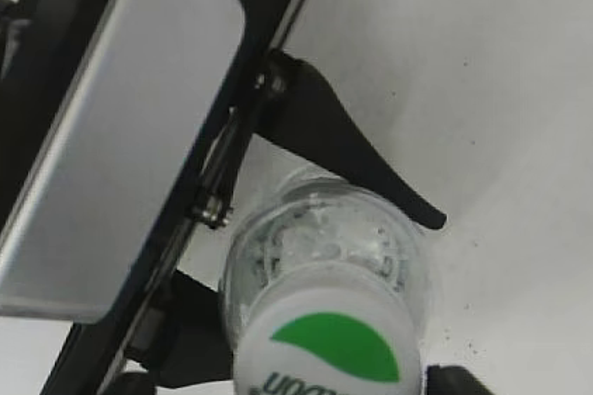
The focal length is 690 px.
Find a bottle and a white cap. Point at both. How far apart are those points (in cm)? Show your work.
Bottle: pixel (325, 286), depth ≈ 11.3 cm
White cap: pixel (328, 374), depth ≈ 11.2 cm
Difference in the image plane ≈ 1.4 cm
Depth difference = 11.3 - 11.2 = 0.1 cm
Total distance = sqrt(difference in the image plane^2 + depth difference^2) = sqrt(1.4^2 + 0.1^2) = 1.4 cm
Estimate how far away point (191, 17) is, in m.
0.112
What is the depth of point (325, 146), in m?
0.200
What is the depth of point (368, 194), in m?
0.183
